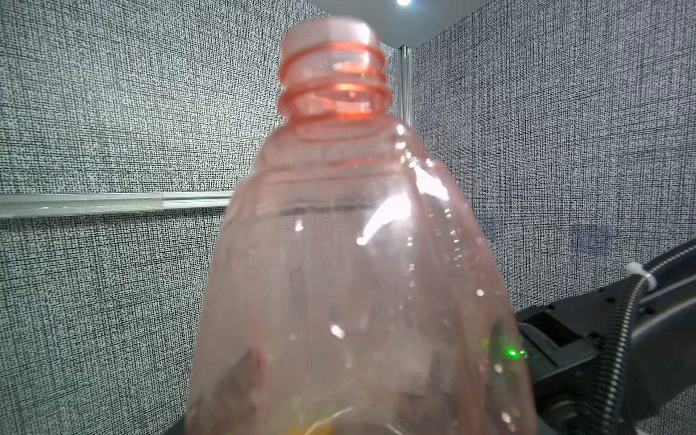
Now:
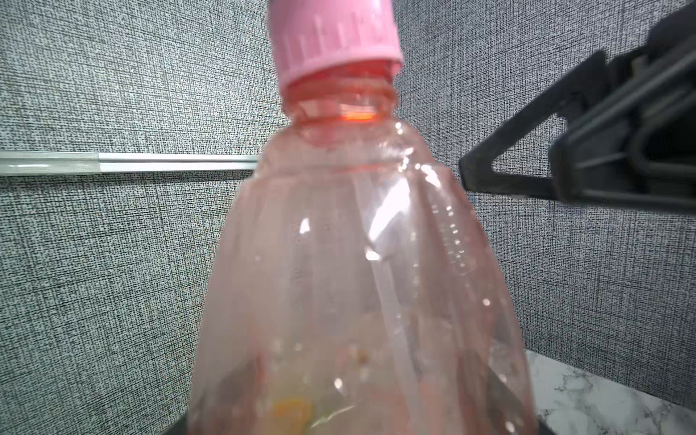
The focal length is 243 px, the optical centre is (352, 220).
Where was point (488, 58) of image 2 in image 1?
[508, 102]
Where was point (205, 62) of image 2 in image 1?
[251, 109]
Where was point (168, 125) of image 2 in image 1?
[217, 165]
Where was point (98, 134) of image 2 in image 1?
[162, 175]
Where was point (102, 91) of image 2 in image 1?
[168, 139]
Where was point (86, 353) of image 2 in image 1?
[136, 369]
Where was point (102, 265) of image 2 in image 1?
[156, 289]
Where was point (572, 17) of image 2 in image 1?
[591, 70]
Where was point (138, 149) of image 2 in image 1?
[192, 187]
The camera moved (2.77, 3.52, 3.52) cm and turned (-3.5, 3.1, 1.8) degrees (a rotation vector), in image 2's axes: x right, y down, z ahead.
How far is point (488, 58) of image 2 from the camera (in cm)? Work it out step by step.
Match in image 1: (508, 102)
Lens distortion: small, but non-square pixels can throw off triangulation
Estimated depth ≈ 60.2 cm
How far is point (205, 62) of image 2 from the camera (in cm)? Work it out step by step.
Match in image 1: (251, 109)
Lens distortion: small, but non-square pixels can throw off triangulation
Estimated depth ≈ 47.3 cm
